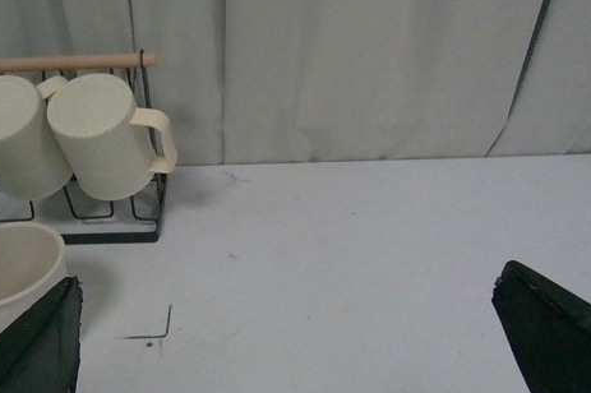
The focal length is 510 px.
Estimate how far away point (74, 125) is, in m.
0.419
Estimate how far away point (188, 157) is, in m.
0.638
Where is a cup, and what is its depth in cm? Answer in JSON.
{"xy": [96, 121], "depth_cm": 41.9}
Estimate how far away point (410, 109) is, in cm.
59.2
